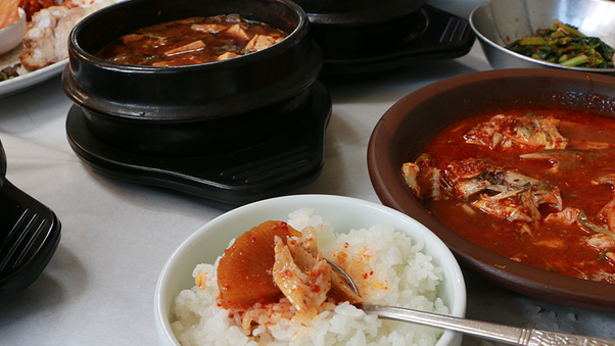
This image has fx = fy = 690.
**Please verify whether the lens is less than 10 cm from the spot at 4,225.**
no

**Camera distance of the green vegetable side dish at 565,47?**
47.9 cm

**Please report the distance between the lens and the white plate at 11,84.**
44.7 cm

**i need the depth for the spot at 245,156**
36.7 cm

